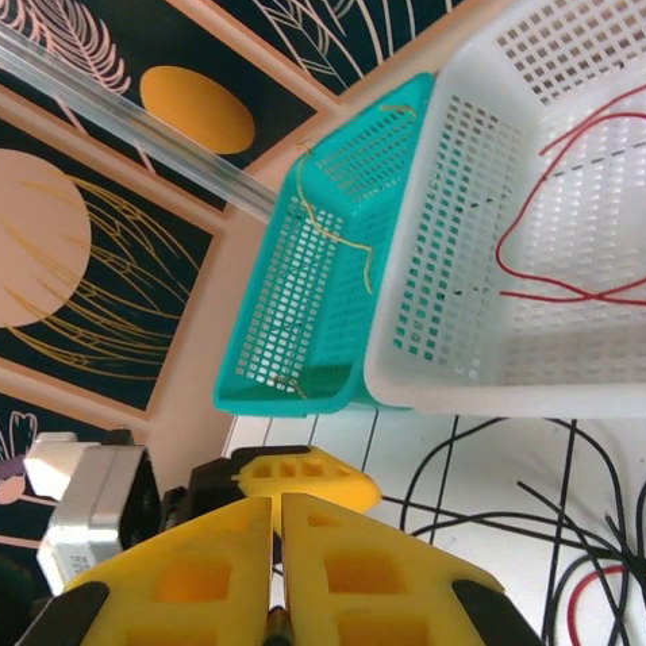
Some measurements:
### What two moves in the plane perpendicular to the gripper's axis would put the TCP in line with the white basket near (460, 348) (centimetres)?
Right 15.5 centimeters / down 13.4 centimeters.

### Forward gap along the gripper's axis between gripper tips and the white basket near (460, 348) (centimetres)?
30.8 centimeters.

